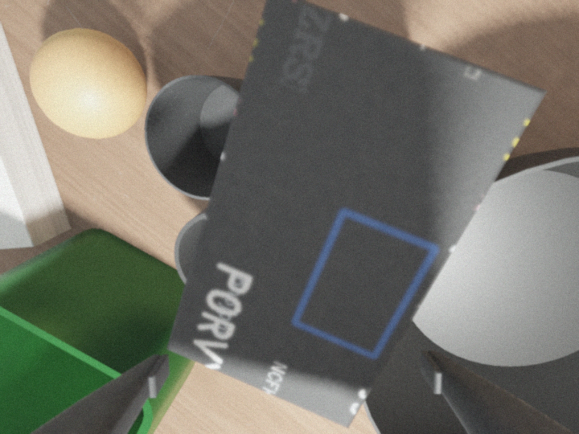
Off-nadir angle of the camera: 22 deg
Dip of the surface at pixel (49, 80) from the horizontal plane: 8 deg
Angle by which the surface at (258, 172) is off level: 0 deg
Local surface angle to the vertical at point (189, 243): 0 deg
